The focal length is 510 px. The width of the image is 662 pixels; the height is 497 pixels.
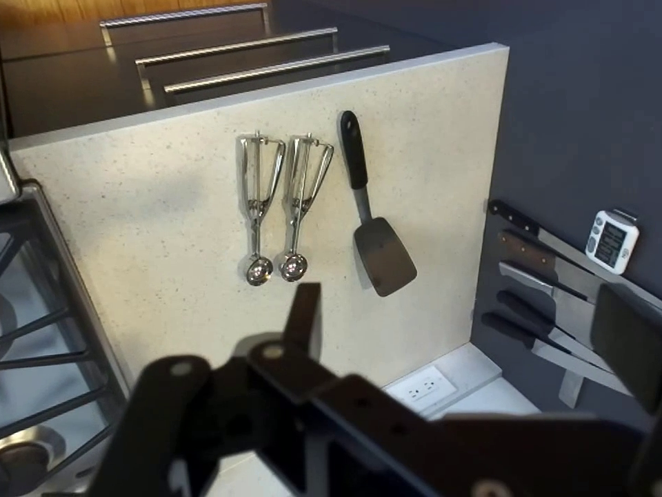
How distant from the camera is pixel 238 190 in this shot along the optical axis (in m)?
0.633

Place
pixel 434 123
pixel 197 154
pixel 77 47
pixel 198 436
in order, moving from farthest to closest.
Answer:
pixel 77 47 > pixel 434 123 > pixel 197 154 > pixel 198 436

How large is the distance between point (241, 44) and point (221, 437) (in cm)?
81.3

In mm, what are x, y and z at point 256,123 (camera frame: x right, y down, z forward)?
(-88, -147, 605)

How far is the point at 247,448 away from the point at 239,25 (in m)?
1.040

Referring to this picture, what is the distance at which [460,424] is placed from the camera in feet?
0.310

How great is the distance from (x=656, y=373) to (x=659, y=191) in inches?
23.14

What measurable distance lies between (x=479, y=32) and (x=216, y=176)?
1.586ft

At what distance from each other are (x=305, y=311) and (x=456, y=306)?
899 mm

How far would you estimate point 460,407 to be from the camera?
96.3 cm

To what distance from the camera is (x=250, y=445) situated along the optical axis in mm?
117

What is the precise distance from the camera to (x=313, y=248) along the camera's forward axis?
0.738 meters

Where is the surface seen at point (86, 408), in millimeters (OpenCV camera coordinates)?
(-310, 204, 662)

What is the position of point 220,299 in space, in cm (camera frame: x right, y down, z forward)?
(-15.0, 7.0, 69.8)

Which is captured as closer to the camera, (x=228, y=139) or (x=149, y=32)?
(x=228, y=139)

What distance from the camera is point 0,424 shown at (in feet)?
2.055

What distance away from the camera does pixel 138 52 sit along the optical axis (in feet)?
2.835

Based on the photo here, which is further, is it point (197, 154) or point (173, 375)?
point (197, 154)

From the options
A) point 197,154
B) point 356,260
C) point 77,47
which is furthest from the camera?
point 77,47

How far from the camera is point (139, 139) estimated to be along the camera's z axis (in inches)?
21.65

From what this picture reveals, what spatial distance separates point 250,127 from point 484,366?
0.708 meters

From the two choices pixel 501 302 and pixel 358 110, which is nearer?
pixel 358 110

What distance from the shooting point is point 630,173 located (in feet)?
2.071
